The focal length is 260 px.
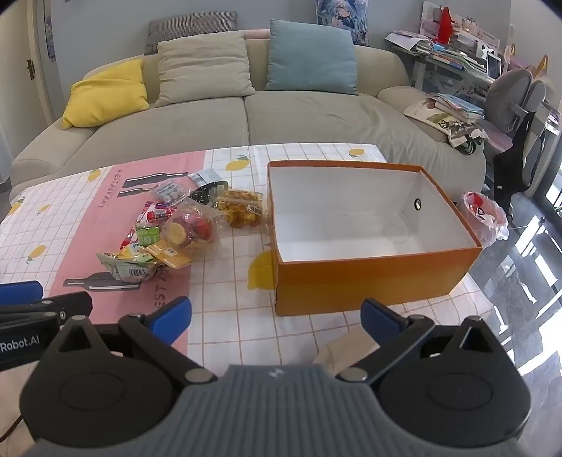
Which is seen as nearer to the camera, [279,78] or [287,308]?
[287,308]

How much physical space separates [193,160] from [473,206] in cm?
106.7

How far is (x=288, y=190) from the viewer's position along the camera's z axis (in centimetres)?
45.2

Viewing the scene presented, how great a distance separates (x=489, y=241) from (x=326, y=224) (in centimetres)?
75.1

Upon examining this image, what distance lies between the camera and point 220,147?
0.712 m

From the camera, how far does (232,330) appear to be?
332 mm

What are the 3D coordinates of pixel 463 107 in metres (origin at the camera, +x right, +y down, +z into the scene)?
(0.786, -0.552, 0.809)

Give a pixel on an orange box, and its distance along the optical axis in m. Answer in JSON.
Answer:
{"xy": [369, 281], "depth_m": 0.305}

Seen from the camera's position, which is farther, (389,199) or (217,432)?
(389,199)

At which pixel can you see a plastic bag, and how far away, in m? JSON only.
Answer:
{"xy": [486, 218], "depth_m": 0.795}

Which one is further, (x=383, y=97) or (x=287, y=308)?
(x=383, y=97)

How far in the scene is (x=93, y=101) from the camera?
0.841 meters

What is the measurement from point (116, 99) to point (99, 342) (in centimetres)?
123.3

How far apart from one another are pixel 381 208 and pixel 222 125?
0.593 metres

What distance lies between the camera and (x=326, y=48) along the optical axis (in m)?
1.016

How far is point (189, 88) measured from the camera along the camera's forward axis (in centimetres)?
95.1

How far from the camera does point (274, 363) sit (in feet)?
0.989

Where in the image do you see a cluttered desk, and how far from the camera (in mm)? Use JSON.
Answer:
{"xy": [453, 59], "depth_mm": 836}

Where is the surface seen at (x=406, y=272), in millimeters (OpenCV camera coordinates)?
(162, 44, 301)

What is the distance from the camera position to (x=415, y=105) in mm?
1012
